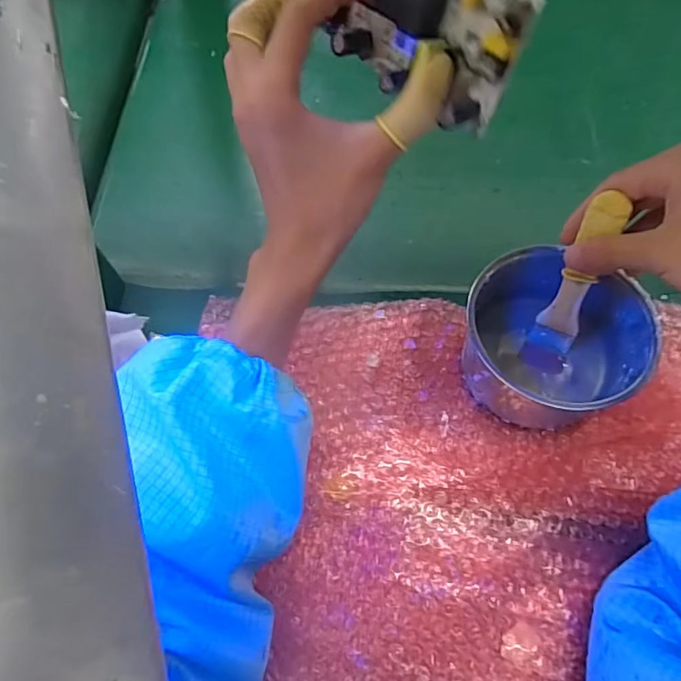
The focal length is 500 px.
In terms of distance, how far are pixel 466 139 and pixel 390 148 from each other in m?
0.304

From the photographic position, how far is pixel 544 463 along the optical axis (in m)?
0.349

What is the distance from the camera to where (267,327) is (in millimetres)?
277

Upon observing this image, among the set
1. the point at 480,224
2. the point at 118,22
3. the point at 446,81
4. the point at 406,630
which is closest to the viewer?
the point at 446,81

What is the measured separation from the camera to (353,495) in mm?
339

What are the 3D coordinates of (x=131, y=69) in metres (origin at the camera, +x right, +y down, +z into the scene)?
(-0.259, -0.330, 0.636)

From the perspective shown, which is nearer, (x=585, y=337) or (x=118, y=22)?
(x=585, y=337)

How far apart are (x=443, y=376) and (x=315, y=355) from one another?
99 mm

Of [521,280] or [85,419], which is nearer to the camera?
[85,419]

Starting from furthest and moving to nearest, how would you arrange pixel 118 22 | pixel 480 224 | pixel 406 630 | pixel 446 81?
pixel 118 22 → pixel 480 224 → pixel 406 630 → pixel 446 81

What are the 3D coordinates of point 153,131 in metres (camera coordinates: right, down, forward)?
(-0.208, -0.228, 0.568)

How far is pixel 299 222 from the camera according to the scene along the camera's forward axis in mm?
271

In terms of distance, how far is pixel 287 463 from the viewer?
271 mm

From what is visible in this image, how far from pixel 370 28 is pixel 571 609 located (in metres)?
0.369

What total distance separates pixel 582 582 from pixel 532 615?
0.040 metres

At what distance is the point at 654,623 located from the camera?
0.882ft

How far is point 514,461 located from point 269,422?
0.626ft

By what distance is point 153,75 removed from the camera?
1.977 ft

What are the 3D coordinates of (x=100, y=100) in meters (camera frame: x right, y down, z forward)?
(-0.274, -0.268, 0.583)

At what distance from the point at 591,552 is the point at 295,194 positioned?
29.5 centimetres

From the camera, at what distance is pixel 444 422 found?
361 millimetres

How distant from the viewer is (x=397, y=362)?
371mm

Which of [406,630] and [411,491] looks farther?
[411,491]
